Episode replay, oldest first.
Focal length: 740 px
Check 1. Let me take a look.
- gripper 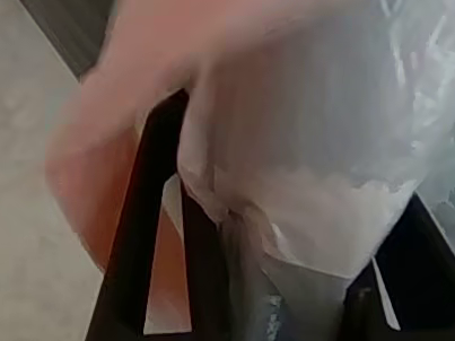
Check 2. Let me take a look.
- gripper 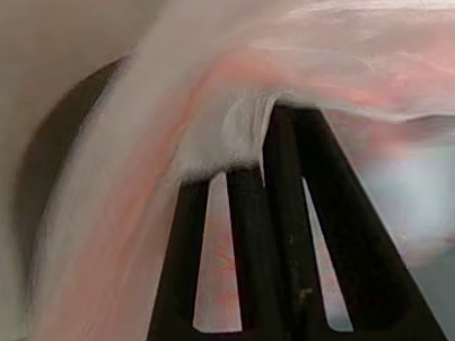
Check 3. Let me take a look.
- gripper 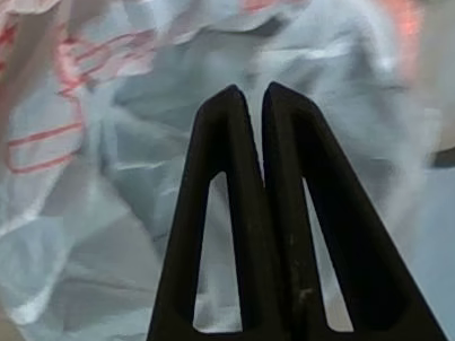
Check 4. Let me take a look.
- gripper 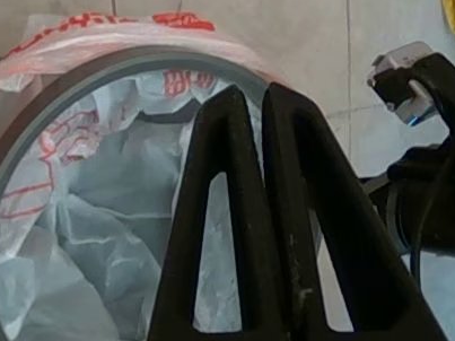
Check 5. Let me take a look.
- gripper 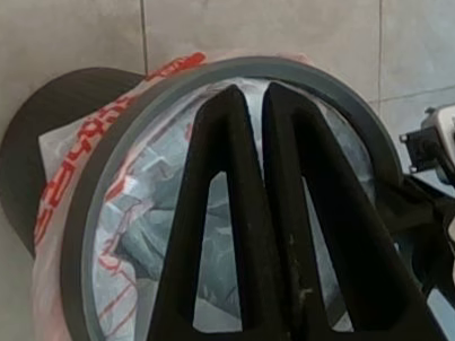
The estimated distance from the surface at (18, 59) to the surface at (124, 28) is 11 centimeters.
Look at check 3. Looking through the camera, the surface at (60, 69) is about 31 centimeters away.
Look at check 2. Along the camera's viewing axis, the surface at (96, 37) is 41 centimeters out.
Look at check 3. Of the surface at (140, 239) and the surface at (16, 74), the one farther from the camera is the surface at (140, 239).
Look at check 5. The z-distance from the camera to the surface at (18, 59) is 67 centimeters.
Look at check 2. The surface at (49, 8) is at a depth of 40 centimeters.
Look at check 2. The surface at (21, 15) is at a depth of 39 centimeters.
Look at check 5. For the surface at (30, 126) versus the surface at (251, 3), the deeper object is the surface at (251, 3).
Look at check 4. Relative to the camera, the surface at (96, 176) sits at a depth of 58 centimeters.
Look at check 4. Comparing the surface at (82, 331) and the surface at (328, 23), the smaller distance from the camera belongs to the surface at (82, 331).
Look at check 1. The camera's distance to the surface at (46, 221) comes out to 44 centimeters.
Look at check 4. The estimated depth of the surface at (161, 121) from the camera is 50 centimeters.
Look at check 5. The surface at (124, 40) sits 72 centimeters from the camera.
